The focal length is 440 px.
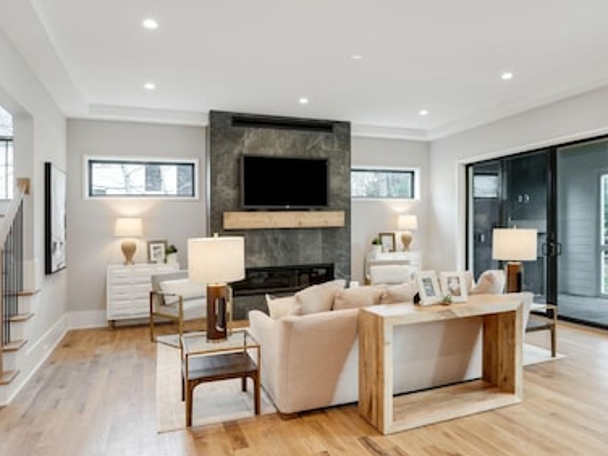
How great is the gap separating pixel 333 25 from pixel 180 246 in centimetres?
415

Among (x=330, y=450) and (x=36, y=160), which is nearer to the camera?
(x=330, y=450)

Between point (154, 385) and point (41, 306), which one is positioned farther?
point (41, 306)

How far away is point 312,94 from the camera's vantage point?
5891mm

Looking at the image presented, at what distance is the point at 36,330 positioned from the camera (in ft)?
14.7

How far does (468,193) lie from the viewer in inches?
297

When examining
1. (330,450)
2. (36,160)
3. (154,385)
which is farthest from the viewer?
(36,160)

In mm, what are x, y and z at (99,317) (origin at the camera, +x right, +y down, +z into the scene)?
(-2828, 1263, 6338)

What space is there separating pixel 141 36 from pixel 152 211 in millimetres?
3080

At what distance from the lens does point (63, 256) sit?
5848 mm

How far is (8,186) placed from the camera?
694 cm

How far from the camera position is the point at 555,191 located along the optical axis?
5.83 metres

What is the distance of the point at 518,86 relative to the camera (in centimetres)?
548

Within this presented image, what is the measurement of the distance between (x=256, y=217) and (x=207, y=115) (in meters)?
1.67

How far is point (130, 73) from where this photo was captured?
5.10 meters

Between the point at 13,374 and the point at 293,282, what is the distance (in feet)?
13.2

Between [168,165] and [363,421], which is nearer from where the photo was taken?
[363,421]

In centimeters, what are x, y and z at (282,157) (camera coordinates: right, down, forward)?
(-31, -106, 686)

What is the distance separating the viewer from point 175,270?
6.03 m

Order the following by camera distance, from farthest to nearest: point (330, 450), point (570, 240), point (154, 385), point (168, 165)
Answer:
point (168, 165)
point (570, 240)
point (154, 385)
point (330, 450)

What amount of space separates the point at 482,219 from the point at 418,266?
136cm

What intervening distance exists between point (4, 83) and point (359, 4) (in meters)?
2.88

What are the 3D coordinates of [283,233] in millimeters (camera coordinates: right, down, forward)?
(-295, 100, 6982)
